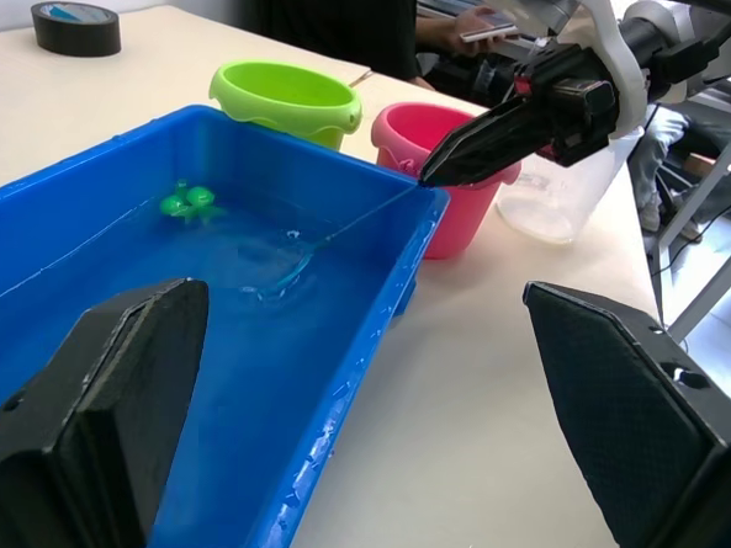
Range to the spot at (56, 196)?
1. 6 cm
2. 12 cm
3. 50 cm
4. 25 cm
4.

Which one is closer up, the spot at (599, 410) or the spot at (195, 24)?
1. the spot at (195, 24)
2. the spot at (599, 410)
2.

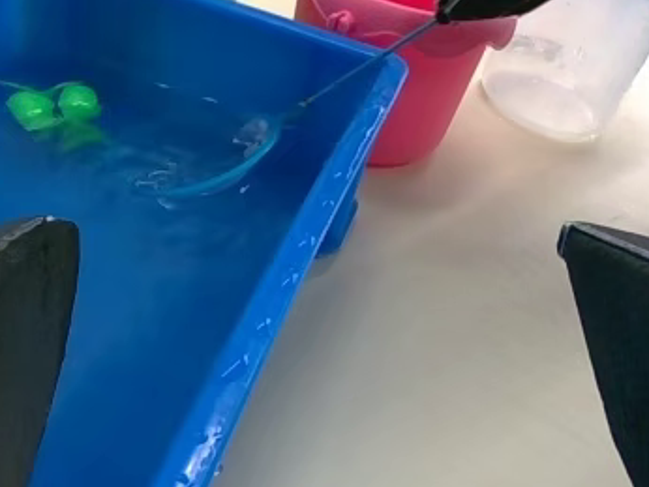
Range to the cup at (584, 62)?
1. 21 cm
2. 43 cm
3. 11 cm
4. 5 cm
2.

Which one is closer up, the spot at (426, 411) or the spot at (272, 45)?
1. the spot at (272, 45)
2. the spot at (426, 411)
2.

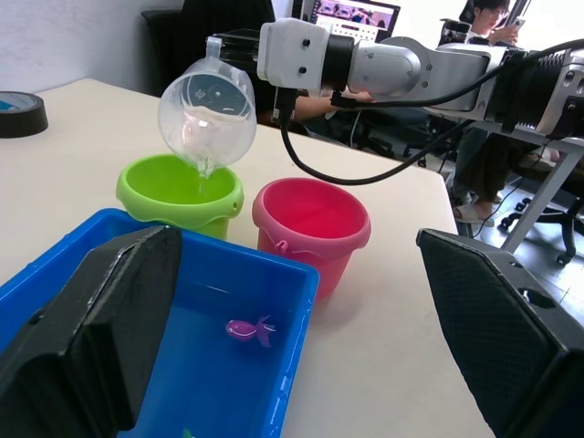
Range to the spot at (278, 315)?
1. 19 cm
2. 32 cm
2.

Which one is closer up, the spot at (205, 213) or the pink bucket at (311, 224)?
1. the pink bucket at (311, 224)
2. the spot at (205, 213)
2.

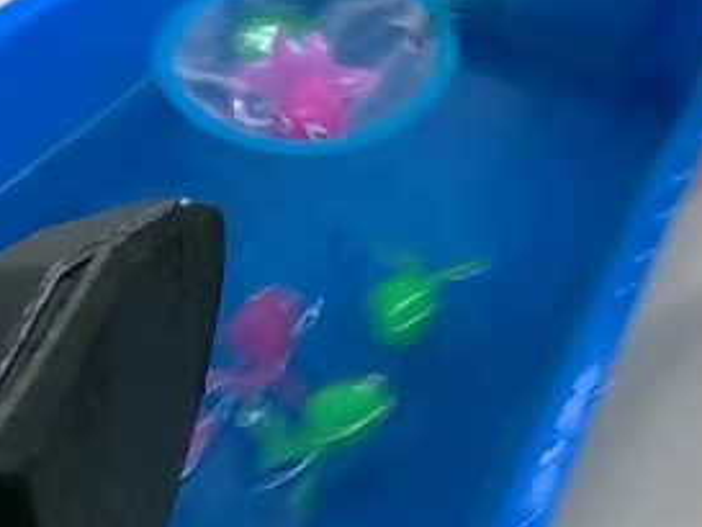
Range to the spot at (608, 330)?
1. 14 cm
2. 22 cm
2.

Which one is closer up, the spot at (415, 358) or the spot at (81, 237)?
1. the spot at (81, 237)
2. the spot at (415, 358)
1.

